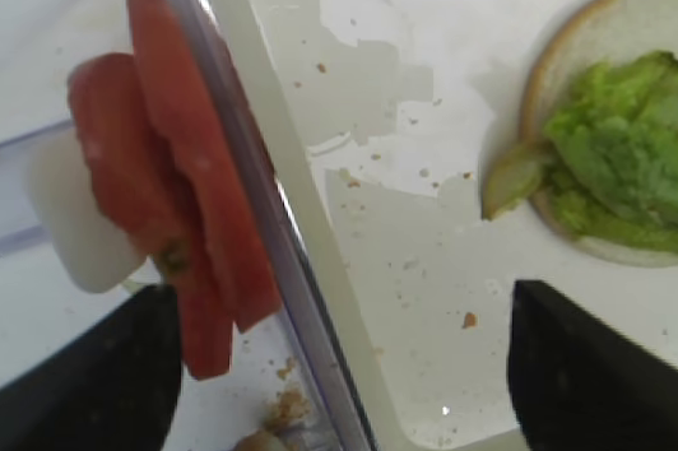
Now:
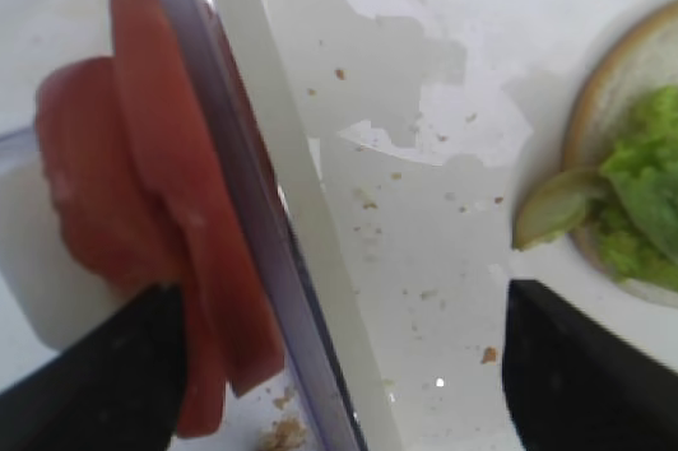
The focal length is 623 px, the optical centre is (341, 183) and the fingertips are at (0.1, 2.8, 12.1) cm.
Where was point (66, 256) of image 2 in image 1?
[95, 210]
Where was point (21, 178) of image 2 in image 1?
[57, 146]
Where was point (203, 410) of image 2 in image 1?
[212, 351]
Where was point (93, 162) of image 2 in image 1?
[117, 126]
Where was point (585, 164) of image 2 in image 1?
[536, 135]
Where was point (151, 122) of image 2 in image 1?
[163, 89]
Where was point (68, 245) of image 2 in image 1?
[96, 197]
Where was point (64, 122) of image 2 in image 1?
[92, 97]
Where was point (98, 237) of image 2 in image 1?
[122, 190]
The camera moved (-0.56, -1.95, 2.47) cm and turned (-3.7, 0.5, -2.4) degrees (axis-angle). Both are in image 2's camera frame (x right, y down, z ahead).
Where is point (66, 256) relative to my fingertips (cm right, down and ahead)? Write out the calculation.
Same point in image 1: (95, 210)
Lens distortion: small
Without the rotation = (95, 210) rotated by (3.7, -0.5, 2.4) degrees = (89, 159)
Disparity in y = 159 - 256 = -97 px
Pixels from centre = 159 - 183 = -24 px
Depth = (focal length × move down - pixels from centre × move ahead) / disparity = (623 × (-1.95) - (-24) × 2.47) / (-97) = (-1214.85 - (-59.28)) / (-97) = -1155.57 / (-97) = 11.9 cm
Right of the camera = (x - centre x) × depth / focal length = (66 - 341) × 11.9 / 623 = -5.3 cm
Down from the camera = (y - centre y) × depth / focal length = (256 - 183) × 11.9 / 623 = 1.4 cm
Offset = (right, down, depth) - fingertips = (-5.3, 1.4, 11.9) - (0.1, 2.8, 12.1) = (-5.4, -1.4, -0.2) cm
Between the fingers? no
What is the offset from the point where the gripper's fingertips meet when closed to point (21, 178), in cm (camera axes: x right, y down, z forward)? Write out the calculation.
Same point in image 1: (57, 146)
Lens distortion: small
Without the rotation = (57, 146) rotated by (3.7, -0.5, 2.4) degrees = (51, 93)
Disparity in y = 93 - 178 = -85 px
Pixels from centre = 93 - 183 = -90 px
Depth = (focal length × move down - pixels from centre × move ahead) / disparity = (623 × (-1.95) - (-90) × 2.47) / (-85) = (-1214.85 - (-222.3)) / (-85) = -992.55 / (-85) = 11.7 cm
Right of the camera = (x - centre x) × depth / focal length = (21 - 341) × 11.7 / 623 = -6.0 cm
Down from the camera = (y - centre y) × depth / focal length = (178 - 183) × 11.7 / 623 = -0.1 cm
Offset = (right, down, depth) - fingertips = (-6.0, -0.1, 11.7) - (0.1, 2.8, 12.1) = (-6.1, -2.9, -0.4) cm
Between the fingers? no
